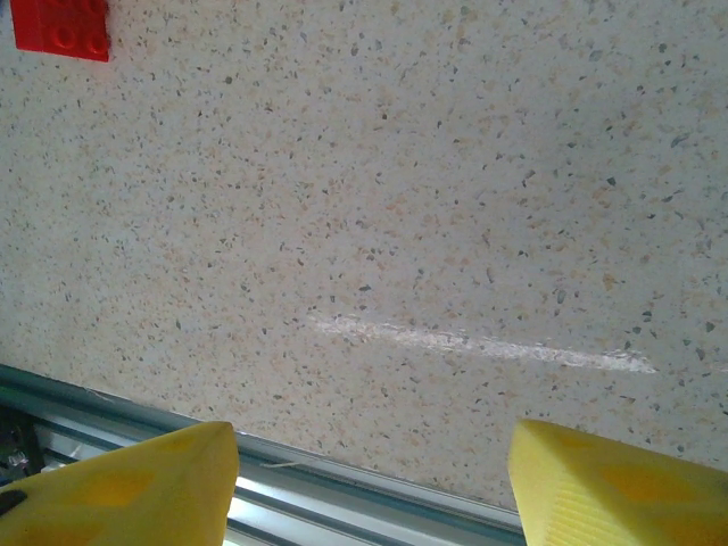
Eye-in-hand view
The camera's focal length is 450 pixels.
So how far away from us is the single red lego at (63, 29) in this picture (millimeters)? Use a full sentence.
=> From the viewpoint of this photo, the single red lego at (63, 29) is 199 millimeters away.
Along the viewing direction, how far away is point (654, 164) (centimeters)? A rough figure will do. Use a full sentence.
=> Along the camera's viewing axis, point (654, 164) is 14 centimeters out.
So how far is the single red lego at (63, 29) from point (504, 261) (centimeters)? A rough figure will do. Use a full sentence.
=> The real-world distance between the single red lego at (63, 29) and point (504, 261) is approximately 22 centimeters.
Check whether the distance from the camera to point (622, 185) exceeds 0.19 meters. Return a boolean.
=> False
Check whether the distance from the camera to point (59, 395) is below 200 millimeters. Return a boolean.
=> False
